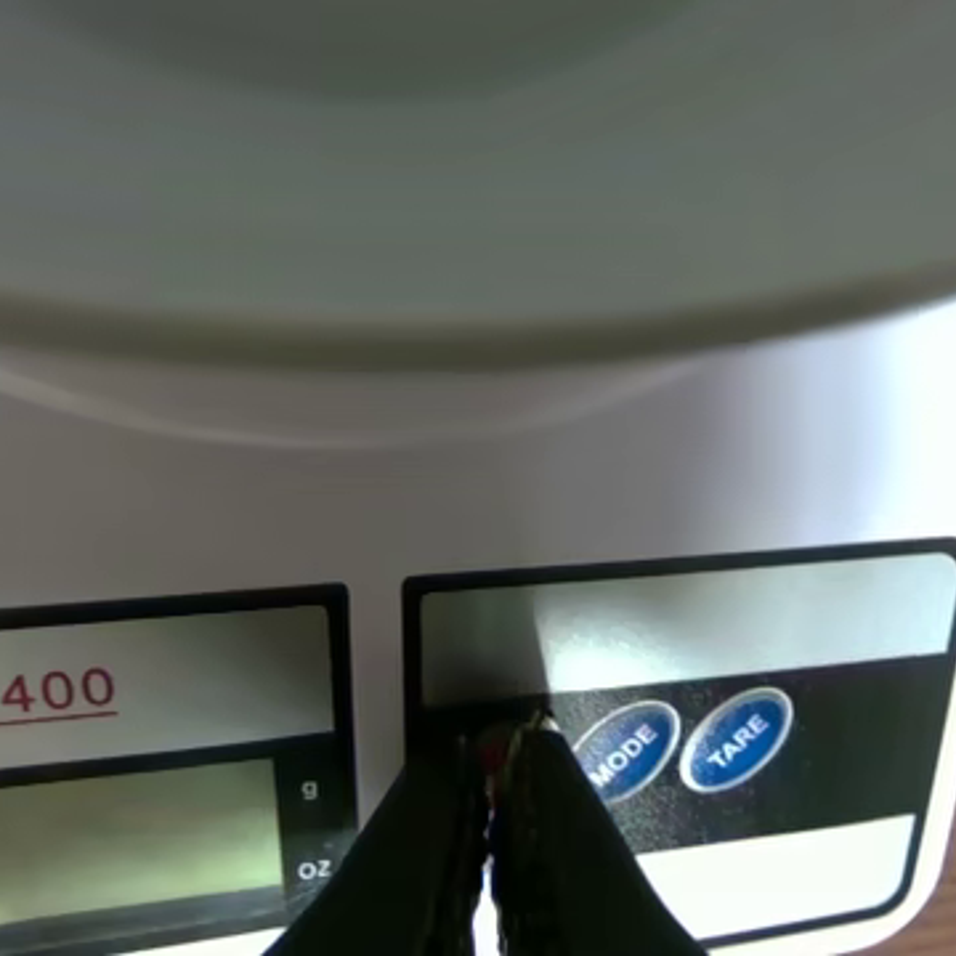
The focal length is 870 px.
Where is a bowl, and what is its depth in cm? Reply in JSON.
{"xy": [442, 134], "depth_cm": 8.5}
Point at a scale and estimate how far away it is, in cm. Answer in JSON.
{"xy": [43, 505], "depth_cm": 7.8}
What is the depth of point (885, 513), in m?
0.098
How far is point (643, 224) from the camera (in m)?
0.085
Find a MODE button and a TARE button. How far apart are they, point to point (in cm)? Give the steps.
MODE button: pixel (622, 752), depth ≈ 9.9 cm
TARE button: pixel (736, 736), depth ≈ 10.2 cm
Difference in the image plane ≈ 1.4 cm
Depth difference = 10.2 − 9.9 = 0.3 cm
Straight-line distance = √(difference in the image plane² + depth difference²) = √(1.4² + 0.3²) = 1.4 cm
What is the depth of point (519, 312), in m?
0.081
